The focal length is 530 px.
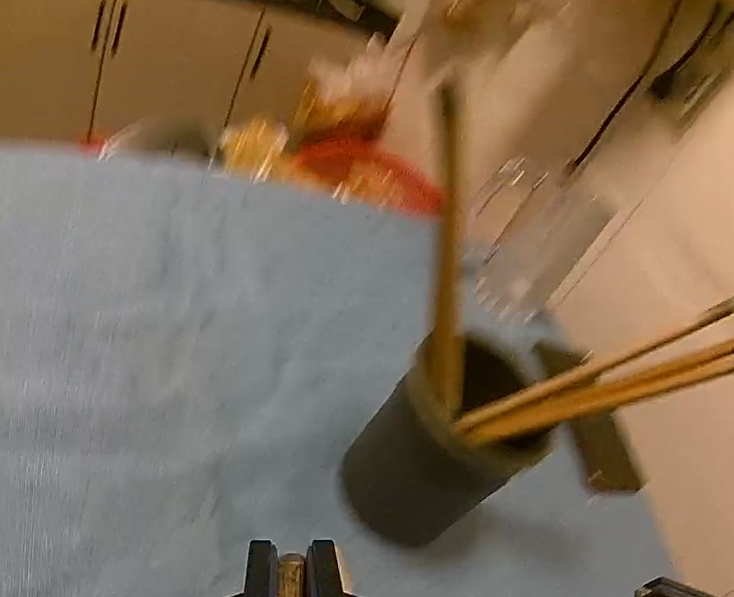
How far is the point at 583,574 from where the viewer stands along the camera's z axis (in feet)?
1.094

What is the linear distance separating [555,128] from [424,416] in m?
0.702

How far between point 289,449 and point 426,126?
3.205 feet

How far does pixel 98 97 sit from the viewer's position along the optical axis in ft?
4.064

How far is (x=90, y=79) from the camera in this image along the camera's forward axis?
1196 millimetres

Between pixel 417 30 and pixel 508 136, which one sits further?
pixel 417 30

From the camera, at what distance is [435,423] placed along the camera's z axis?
0.238m

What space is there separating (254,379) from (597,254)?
1.790 feet

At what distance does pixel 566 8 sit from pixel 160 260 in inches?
24.22

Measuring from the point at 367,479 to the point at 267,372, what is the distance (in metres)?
0.101

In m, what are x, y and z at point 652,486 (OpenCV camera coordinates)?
(0.349, 0.198, 0.540)

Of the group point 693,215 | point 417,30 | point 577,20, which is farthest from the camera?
point 417,30

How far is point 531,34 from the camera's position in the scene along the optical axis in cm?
85.2

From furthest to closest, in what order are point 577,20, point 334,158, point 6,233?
1. point 334,158
2. point 577,20
3. point 6,233

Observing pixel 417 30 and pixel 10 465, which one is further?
pixel 417 30

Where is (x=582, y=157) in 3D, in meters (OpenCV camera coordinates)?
(0.320, -0.220, 0.730)

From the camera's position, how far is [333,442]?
31.8 cm

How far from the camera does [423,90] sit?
116.1cm

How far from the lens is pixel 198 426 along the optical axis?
0.923 ft

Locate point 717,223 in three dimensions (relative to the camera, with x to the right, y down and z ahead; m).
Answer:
(0.413, -0.112, 0.527)

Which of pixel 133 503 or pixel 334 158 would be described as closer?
pixel 133 503

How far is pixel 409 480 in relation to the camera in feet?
0.854

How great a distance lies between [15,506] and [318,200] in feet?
1.355
